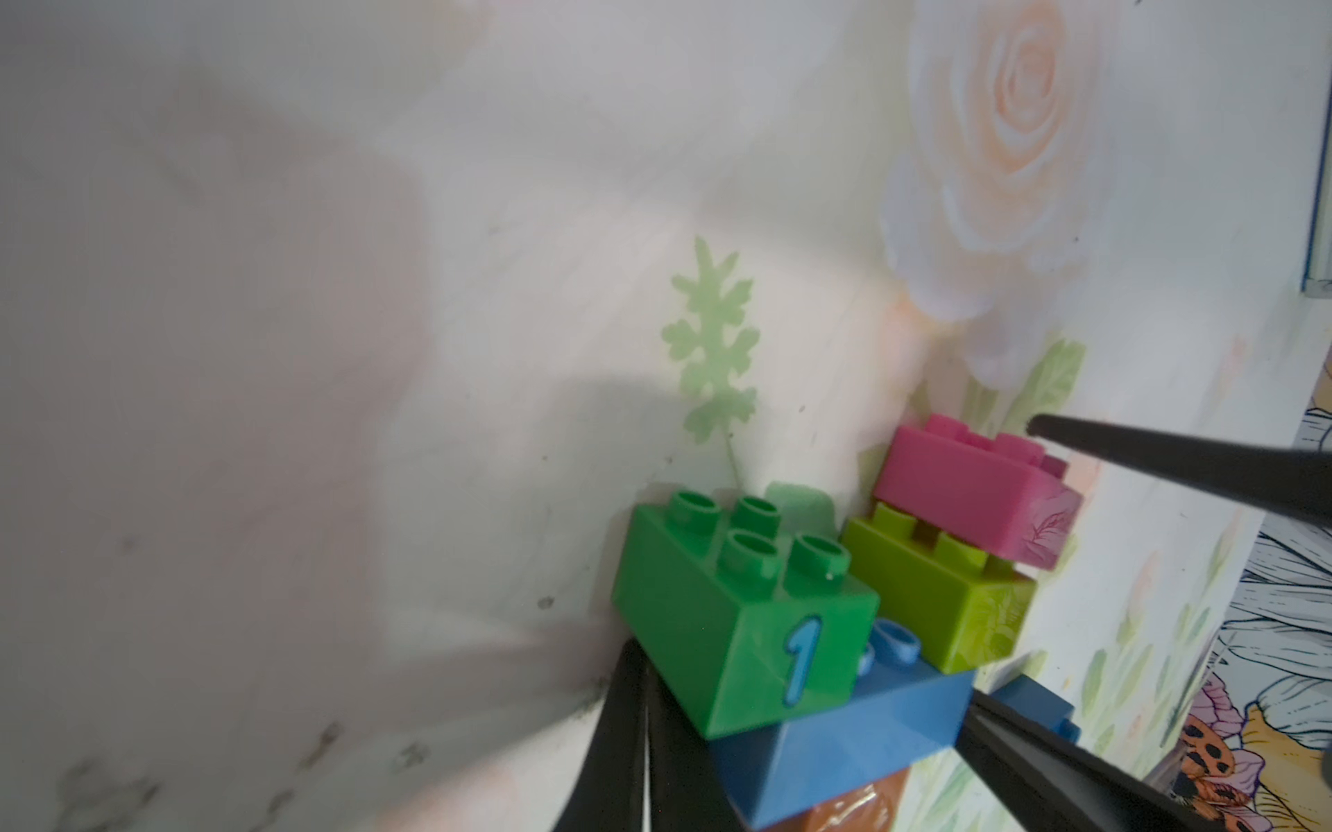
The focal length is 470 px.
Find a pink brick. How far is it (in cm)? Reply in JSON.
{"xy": [987, 489], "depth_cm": 10.4}
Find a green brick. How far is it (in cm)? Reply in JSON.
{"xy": [746, 611], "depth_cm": 6.4}
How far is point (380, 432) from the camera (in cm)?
6.6
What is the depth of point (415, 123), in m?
0.06
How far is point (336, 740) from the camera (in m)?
0.07
